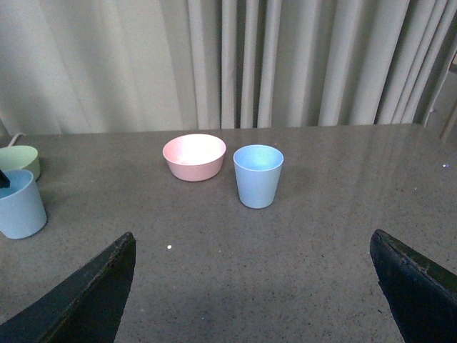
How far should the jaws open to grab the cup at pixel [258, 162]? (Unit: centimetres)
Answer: 6.6 centimetres.
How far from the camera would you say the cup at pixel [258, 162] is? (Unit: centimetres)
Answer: 47.0 centimetres.
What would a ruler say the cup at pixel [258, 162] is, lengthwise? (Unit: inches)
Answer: 4.0 inches.
